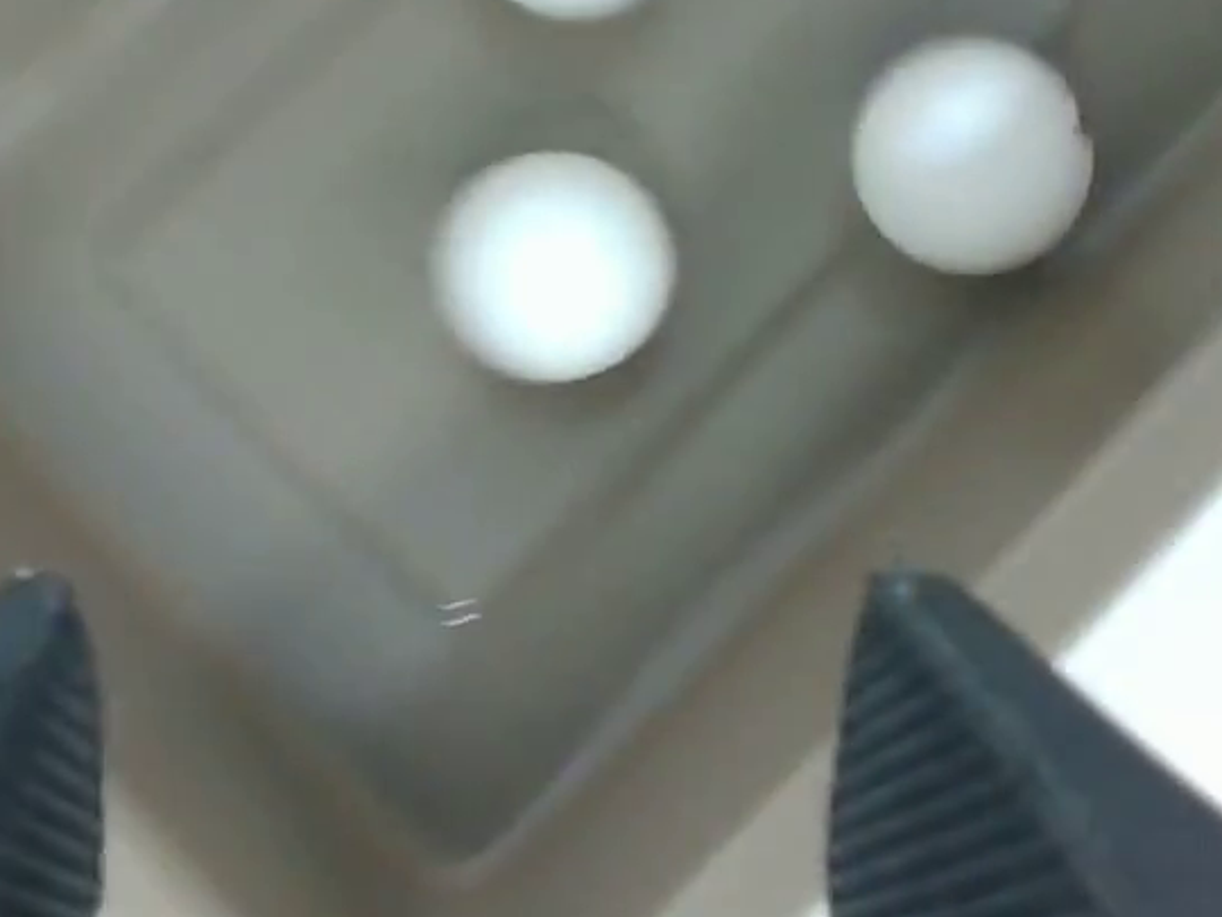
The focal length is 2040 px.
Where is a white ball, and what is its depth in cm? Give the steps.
Location: (971, 141)
Edges: (854, 156), (1091, 156)
Apparent size = 1091 - 854 = 237 px
Physical size ≈ 3.8 cm
Distance = focal length * physical size / apparent size = 2040 * 3.8 / 237 = 32.7 cm
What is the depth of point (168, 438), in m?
0.359
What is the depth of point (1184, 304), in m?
0.304
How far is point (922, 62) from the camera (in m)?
0.340
